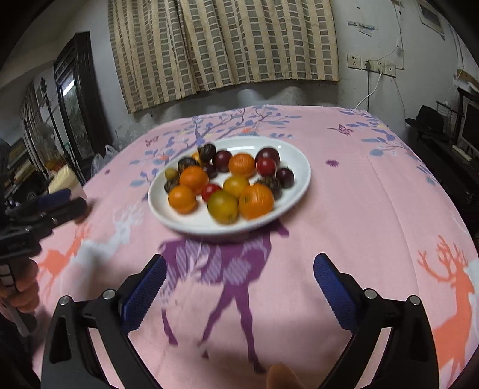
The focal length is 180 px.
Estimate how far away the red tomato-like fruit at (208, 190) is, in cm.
24.3
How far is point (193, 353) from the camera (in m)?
0.122
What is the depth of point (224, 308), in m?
0.156
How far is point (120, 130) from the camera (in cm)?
130.7
